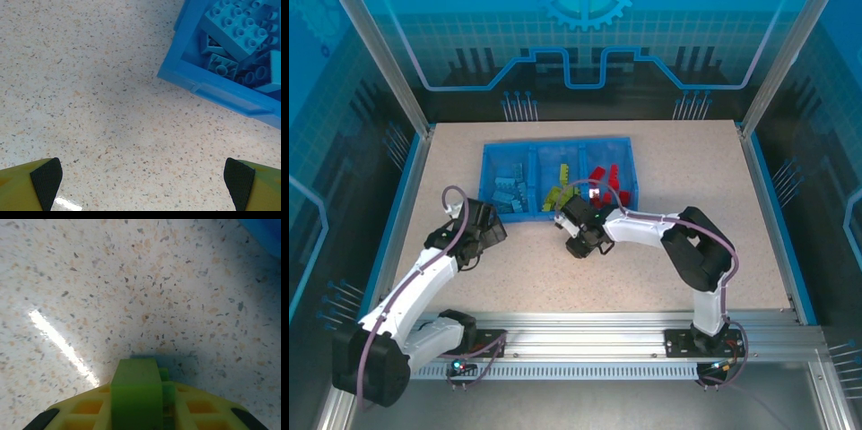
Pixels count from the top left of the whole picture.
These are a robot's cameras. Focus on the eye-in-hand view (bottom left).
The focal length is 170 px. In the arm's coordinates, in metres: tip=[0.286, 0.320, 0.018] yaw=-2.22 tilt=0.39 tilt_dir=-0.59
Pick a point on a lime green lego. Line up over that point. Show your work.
Lime green lego: pixel (134, 388)
Where the gripper would land: (143, 390)
Error right in the image: about -0.003 m
Error up in the image: about 0.014 m
Image right, in the arm's axes = (cos(yaw), sin(yaw)) = (cos(-2.22), sin(-2.22)) = (-0.605, -0.797)
Image up, in the arm's axes = (-sin(yaw), cos(yaw)) = (0.797, -0.605)
Move = error right * image right + error up * image up = -0.003 * (-0.605, -0.797) + 0.014 * (0.797, -0.605) = (0.013, -0.006) m
Goal = tip + move = (0.286, 0.320) + (0.013, -0.006) = (0.299, 0.314) m
Distance to move = sqrt(0.013^2 + (-0.006)^2) = 0.014 m
Lined up before the move (within 0.02 m)? 0.014 < 0.02, so yes
